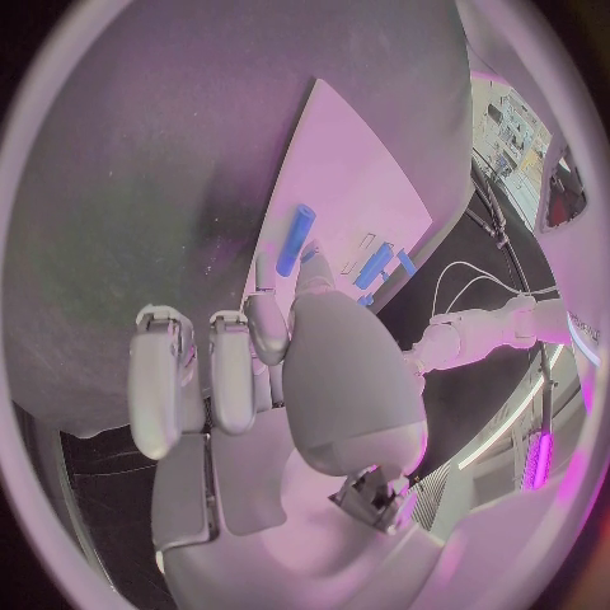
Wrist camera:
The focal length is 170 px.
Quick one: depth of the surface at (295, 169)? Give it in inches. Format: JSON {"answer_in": 3.7}
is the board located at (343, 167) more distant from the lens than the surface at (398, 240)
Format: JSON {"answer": false}
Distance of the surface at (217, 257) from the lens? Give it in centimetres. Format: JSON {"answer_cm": 11.7}
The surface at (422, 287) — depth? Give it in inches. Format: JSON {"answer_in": 25.0}
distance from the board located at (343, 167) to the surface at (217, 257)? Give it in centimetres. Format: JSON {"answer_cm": 10.8}
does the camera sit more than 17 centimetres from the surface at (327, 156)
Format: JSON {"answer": false}
